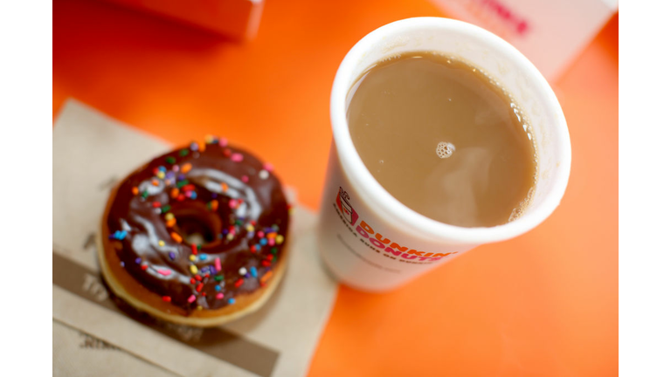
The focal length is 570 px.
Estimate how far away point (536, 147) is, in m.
0.224
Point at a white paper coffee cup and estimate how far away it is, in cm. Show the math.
Pixel: (389, 224)
Edge pixels: (342, 279), (512, 46)
Span in pixels = sqrt((512 - 342)^2 + (279 - 46)^2) = 288 px
Physical span: about 10.9 cm
Depth = focal length * physical span / span in pixels = 570 * 10.9 / 288 = 21.6 cm
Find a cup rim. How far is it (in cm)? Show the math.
Pixel: (395, 204)
Edge pixels: (339, 66), (545, 218)
Span in pixels = sqrt((545 - 339)^2 + (218 - 66)^2) = 256 px
Physical span: about 8.6 cm
Depth = focal length * physical span / span in pixels = 570 * 8.6 / 256 = 19.1 cm
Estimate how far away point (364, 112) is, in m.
0.223
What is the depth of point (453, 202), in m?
0.219
